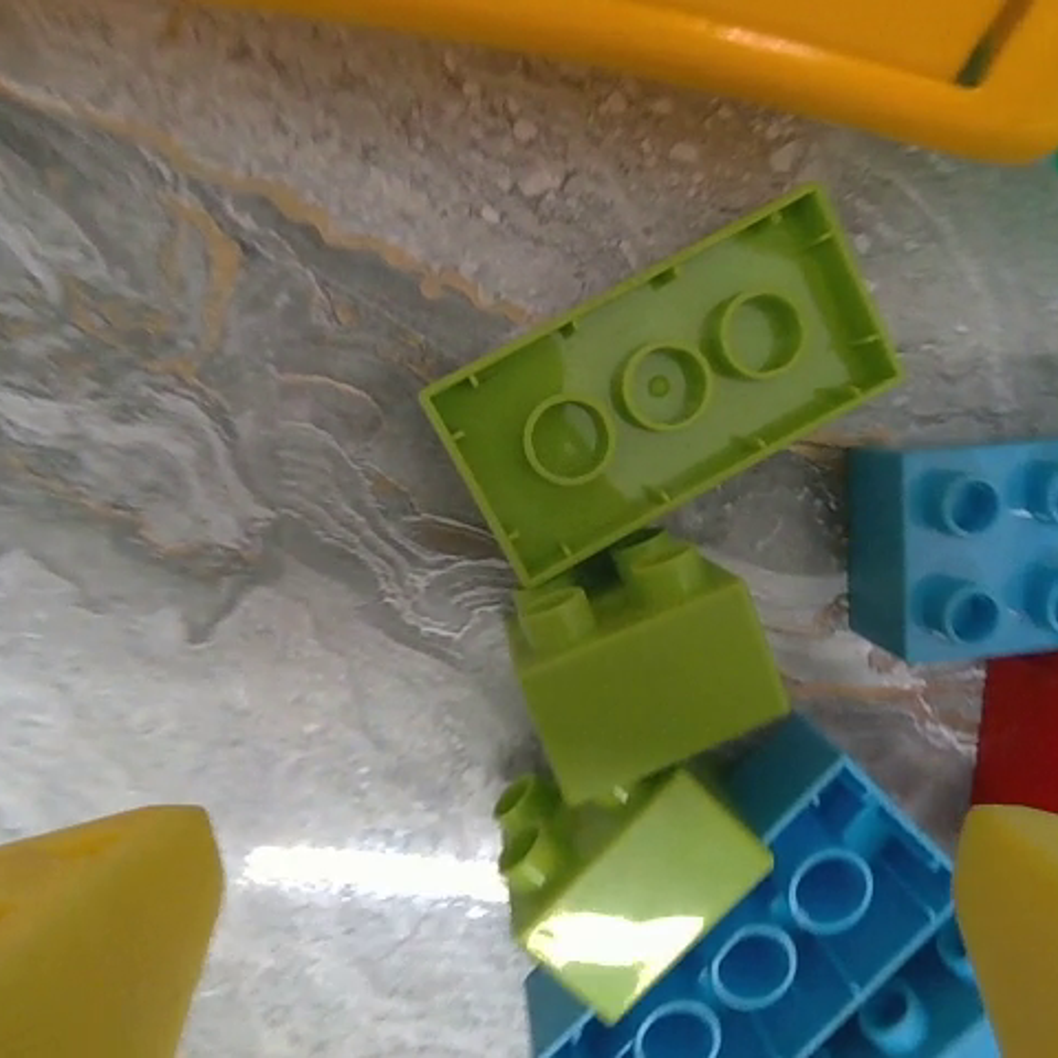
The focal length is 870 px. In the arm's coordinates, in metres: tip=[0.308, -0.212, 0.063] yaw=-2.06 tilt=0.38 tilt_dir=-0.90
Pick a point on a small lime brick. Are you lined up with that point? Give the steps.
Small lime brick: at (633, 893)
Where the gripper would land: (563, 792)
Gap right in the image ≈ 0.009 m
Gap up in the image ≈ -0.015 m
Image right, in the arm's axes = (cos(yaw), sin(yaw)) = (cos(-2.06), sin(-2.06)) = (-0.470, -0.883)
Image up, in the arm's axes = (-sin(yaw), cos(yaw)) = (0.883, -0.470)
Move = gap right × image right + gap up × image up = 0.009 × (-0.470, -0.883) + (-0.015) × (0.883, -0.470) = (-0.017, -0.001) m
New position = tip + move = (0.308, -0.212) + (-0.017, -0.001) = (0.291, -0.213) m
Distance to move = √((-0.017)² + (-0.001)²) = 0.017 m
Lined up (within 0.02 m)? 0.017 < 0.02, so yes
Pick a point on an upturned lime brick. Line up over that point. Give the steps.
Upturned lime brick: at (662, 386)
Where the gripper would land: (563, 792)
Gap right in the image ≈ 0.017 m
Gap up in the image ≈ 0.052 m
Image right, in the arm's axes = (cos(yaw), sin(yaw)) = (cos(-2.06), sin(-2.06)) = (-0.470, -0.883)
Image up, in the arm's axes = (-sin(yaw), cos(yaw)) = (0.883, -0.470)
Move = gap right × image right + gap up × image up = 0.017 × (-0.470, -0.883) + 0.052 × (0.883, -0.470) = (0.038, -0.039) m
New position = tip + move = (0.308, -0.212) + (0.038, -0.039) = (0.346, -0.251) m
Distance to move = √(0.038² + (-0.039)²) = 0.054 m
Already lined up (within 0.02 m)? 0.054 ≥ 0.02, so no
